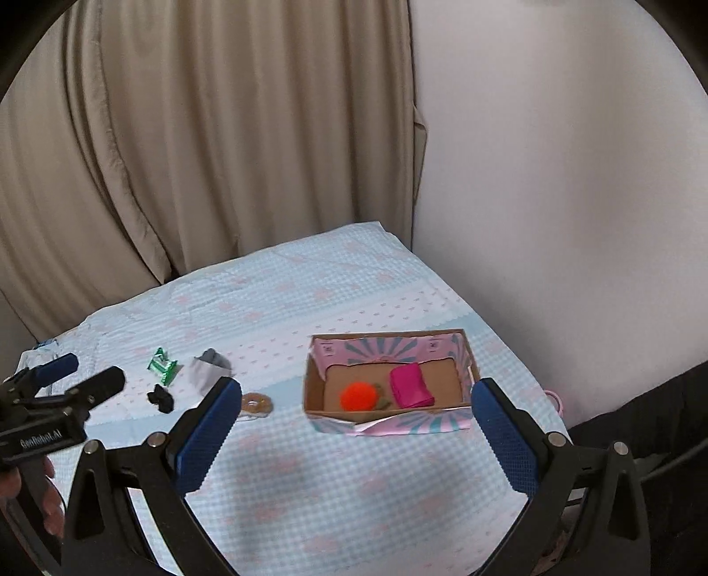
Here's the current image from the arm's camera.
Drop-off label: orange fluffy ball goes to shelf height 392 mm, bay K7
How far away from the viewer does the grey cloth seen at (208, 370) sit?
I'd say 22.6 in.

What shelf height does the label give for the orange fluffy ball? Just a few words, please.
392 mm

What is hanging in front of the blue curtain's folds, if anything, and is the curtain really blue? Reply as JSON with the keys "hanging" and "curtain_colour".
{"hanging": null, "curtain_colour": "beige, not blue"}

What's the camera's distance to the orange pompom seen at (359, 397)?
20.4 in.

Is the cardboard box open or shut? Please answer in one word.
Open

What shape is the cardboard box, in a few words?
A shallow rectangle

Is the separation between the bed seen at (354, 479) and the camera under 7.6 in?
no

